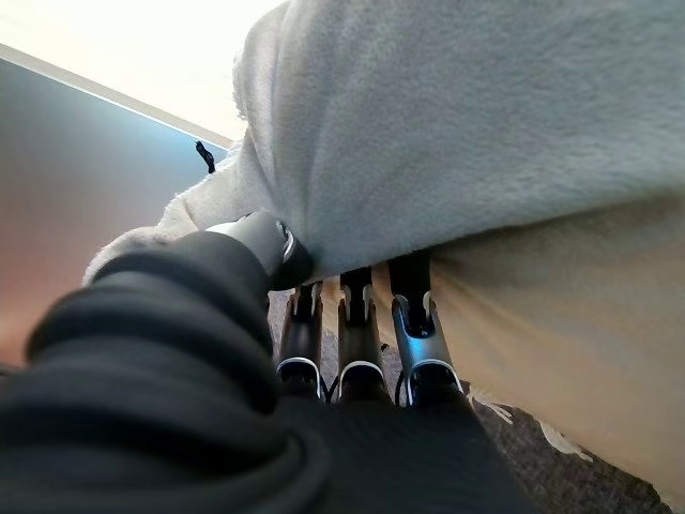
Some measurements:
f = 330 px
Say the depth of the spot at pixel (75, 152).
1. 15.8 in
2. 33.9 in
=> 2
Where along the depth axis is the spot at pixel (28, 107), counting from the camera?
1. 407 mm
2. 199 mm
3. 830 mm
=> 3
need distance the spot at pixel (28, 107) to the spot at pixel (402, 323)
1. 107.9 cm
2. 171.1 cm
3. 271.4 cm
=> 1
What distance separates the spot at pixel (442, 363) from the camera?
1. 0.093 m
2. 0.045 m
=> 1
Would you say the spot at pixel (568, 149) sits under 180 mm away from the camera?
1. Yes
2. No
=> 1
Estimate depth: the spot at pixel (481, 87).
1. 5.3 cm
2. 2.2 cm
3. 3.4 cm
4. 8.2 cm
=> 4
